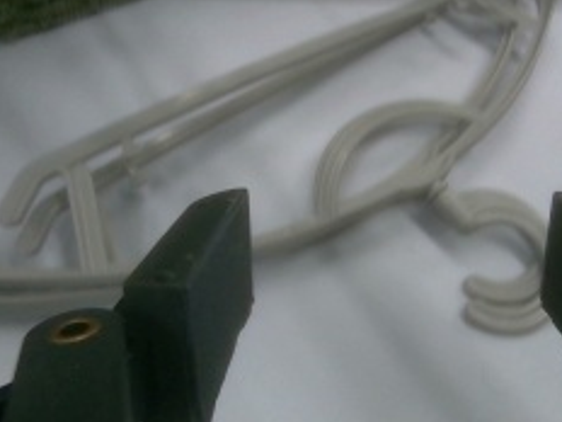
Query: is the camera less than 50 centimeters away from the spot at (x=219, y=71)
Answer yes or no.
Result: yes
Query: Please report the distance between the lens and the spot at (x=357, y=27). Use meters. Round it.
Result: 0.34 meters
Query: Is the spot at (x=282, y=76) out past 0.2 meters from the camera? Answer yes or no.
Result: yes
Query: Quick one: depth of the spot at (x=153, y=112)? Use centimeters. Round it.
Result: 26 centimeters
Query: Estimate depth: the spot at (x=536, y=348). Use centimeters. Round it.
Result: 24 centimeters
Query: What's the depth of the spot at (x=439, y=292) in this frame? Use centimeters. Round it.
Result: 25 centimeters
